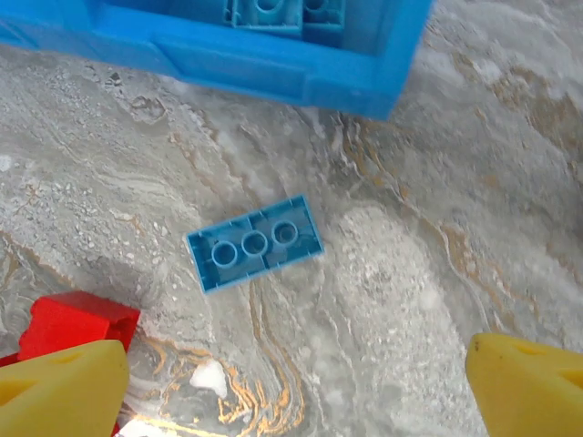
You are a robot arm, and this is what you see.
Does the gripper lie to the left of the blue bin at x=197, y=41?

no

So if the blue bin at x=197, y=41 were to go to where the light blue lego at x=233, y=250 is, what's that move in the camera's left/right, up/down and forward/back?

right by 0.4 in, then down by 3.7 in, then forward by 1.4 in

